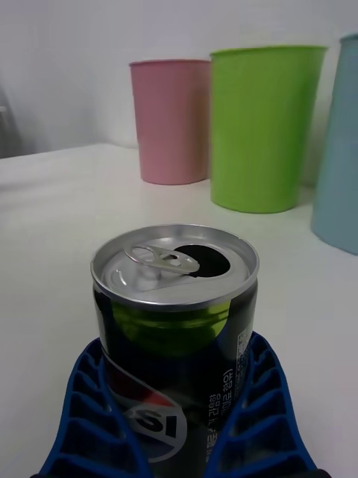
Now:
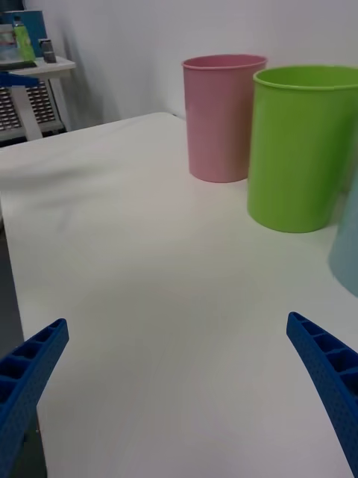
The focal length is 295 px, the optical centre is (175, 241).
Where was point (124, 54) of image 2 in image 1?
[58, 93]
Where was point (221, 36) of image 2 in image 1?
[160, 57]
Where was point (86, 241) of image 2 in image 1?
[28, 241]
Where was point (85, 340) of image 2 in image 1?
[38, 341]
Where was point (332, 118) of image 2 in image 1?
[293, 80]
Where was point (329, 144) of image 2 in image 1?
[292, 109]
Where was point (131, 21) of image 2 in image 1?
[65, 59]
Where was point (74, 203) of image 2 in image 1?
[10, 211]
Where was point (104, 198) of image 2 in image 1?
[47, 204]
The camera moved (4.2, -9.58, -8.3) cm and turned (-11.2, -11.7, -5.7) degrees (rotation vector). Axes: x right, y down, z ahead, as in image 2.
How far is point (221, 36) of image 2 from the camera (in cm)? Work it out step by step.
Match in image 1: (160, 57)
Lens distortion: too large to triangulate
Depth ~ 70.0 cm
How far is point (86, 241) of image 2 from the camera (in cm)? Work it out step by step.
Match in image 1: (28, 241)
Lens distortion: small
Corrected for the turn = (28, 241) rotated by (11.2, 11.7, 5.7) degrees = (98, 174)
Disparity in y = 174 - 241 = -67 px
Pixels from centre = 174 - 241 = -67 px
Depth = (focal length * move down - pixels from centre * move ahead) / disparity = (295 * (-9.58) - (-67) * (-8.3)) / (-67) = (-2826.1 - 556.1) / (-67) = -3382.2 / (-67) = 50.5 cm
